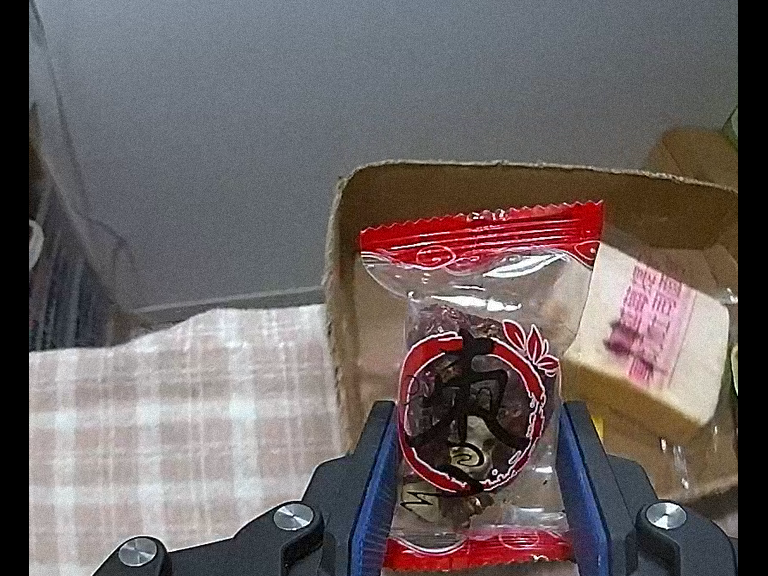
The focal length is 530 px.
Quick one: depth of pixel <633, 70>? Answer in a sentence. Pixel <633, 70> sits about 68.2 centimetres away.
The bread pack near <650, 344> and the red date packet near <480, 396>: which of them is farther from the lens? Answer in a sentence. My answer is the bread pack.
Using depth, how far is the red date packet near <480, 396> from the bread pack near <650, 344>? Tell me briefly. Around 17.2 centimetres, point to point.
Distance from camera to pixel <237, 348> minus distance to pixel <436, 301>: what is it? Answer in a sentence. It's 14.9 centimetres farther away.
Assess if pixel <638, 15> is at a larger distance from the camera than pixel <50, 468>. yes
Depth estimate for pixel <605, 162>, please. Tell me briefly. Depth: 86.1 centimetres.
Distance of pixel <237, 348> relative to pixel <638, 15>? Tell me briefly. About 66.4 centimetres, straight-line.
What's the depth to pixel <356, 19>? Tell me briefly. About 56.2 centimetres.
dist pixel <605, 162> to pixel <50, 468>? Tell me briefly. Approximately 90.7 centimetres.
